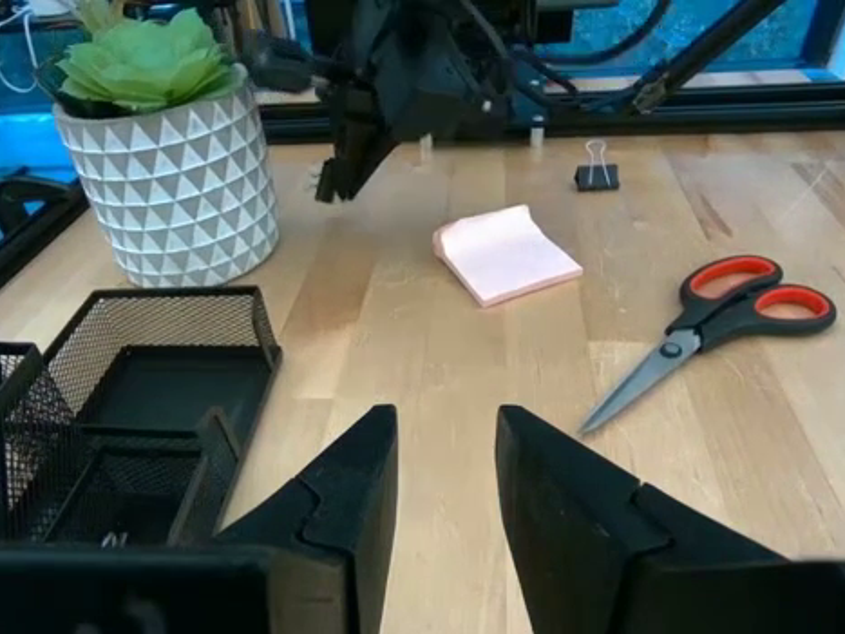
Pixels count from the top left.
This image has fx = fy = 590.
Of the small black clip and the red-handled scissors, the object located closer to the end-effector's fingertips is the red-handled scissors.
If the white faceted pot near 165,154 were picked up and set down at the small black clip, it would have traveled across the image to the right.
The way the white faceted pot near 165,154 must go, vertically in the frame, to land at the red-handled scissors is down.
